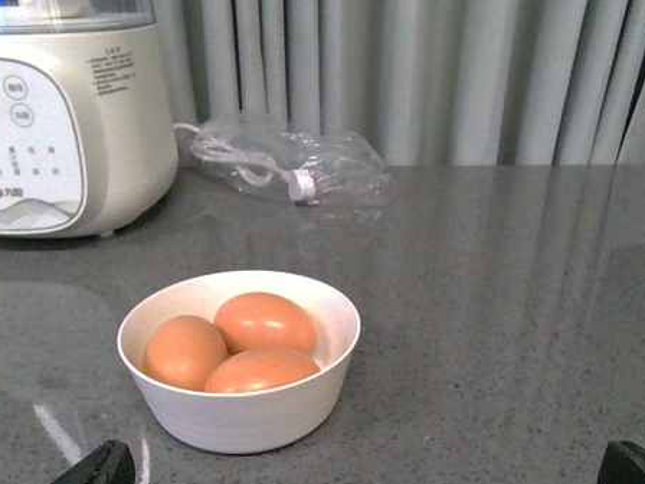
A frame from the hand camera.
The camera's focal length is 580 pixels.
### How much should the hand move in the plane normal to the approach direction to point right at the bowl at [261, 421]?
2.9 cm left, 9.2 cm down

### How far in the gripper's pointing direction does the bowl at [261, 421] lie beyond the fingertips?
12.2 cm

